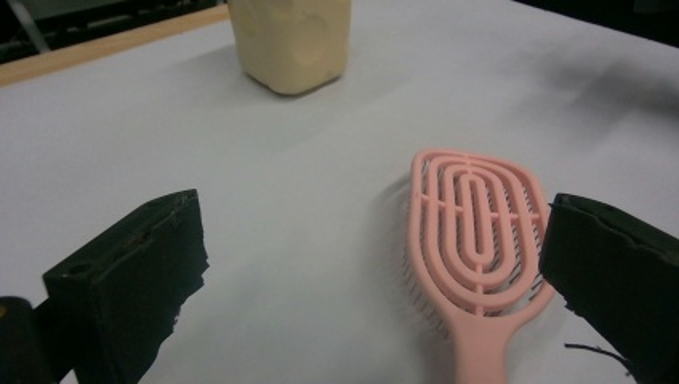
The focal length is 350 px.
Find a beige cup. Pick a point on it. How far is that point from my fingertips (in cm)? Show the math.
Where the fingertips would meet: pixel (371, 212), depth ≈ 11.2 cm
Beige cup: pixel (290, 32), depth ≈ 25.9 cm
Ahead = object depth - fingertip depth = 25.9 - 11.2 = 14.7 cm
Right of the fingertips ≈ -4.6 cm
Down from the fingertips ≈ -12.6 cm
Total distance = √(ahead² + right² + down²) = √(14.7² + (-4.6)² + (-12.6)²) = 19.9 cm
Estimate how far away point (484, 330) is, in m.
0.148
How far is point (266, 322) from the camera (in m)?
0.171
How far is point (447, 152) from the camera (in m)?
0.219
